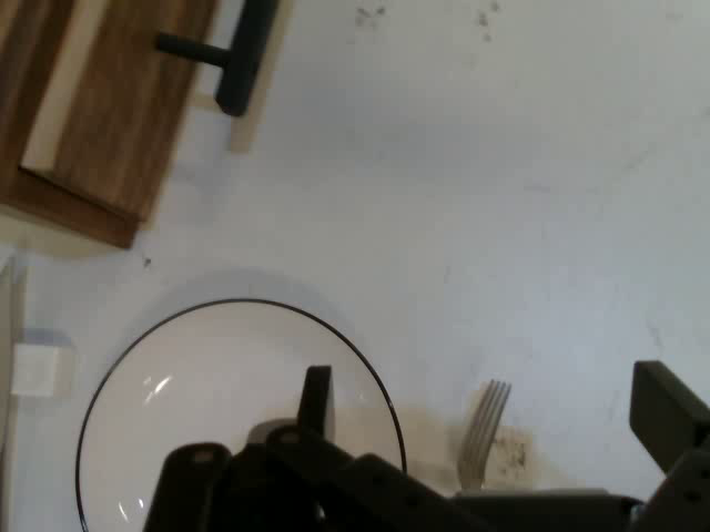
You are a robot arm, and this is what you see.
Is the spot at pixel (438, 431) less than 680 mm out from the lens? yes
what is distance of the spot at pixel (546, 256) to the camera 386 mm, roughly.
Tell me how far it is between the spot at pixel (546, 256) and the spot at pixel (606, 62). ~121 mm
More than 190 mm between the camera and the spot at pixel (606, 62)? yes
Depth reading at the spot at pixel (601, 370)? 372 mm from the camera.
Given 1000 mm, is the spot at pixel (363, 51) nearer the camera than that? yes
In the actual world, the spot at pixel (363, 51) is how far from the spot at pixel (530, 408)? Roughly 237 mm in a straight line.
